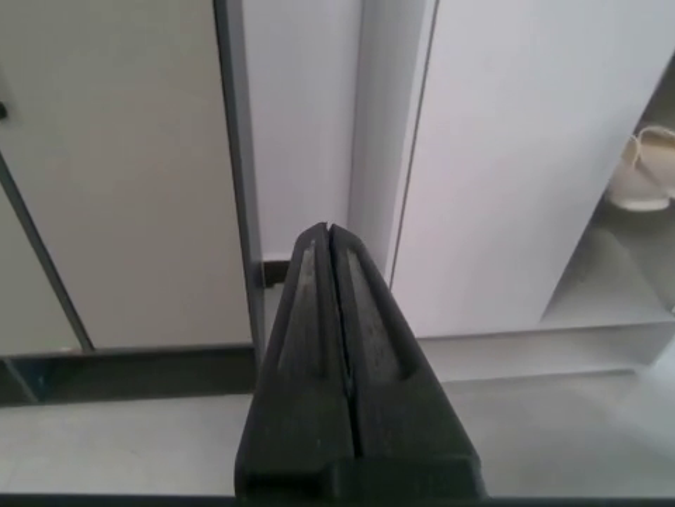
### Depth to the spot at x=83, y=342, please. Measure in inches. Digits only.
24.1

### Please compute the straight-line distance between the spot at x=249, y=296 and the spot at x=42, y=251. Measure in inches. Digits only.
9.8

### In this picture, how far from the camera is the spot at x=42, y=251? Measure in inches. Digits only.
19.9

